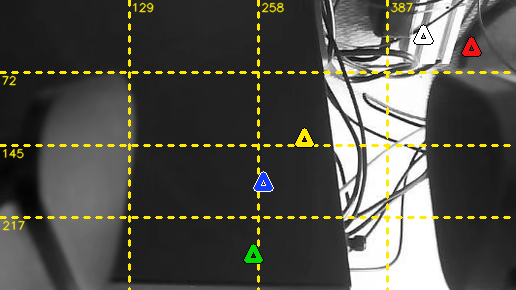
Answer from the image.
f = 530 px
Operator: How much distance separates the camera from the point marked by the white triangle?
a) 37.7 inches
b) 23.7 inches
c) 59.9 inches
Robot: b
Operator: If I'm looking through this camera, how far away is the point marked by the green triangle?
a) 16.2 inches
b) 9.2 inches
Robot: b
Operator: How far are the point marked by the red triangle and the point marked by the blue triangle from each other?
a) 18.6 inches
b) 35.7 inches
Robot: a
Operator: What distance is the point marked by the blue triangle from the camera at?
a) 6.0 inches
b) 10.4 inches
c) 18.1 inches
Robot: b
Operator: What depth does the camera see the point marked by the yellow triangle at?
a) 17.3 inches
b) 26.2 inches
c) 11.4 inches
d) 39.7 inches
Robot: c
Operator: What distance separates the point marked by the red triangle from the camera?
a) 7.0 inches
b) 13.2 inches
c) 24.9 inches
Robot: c
